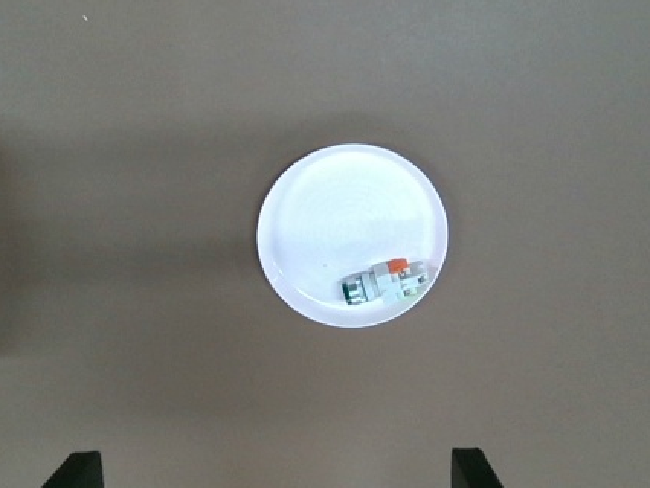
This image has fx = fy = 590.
(1) Tool tip moves 100cm along its heading. Still short of the pink plate at column 328, row 215 afterwards?
Solution: No.
(2) How much lateral travel brings the tool tip in line with the pink plate at column 328, row 215? Measure in centimetres.
Solution: 2.7cm right.
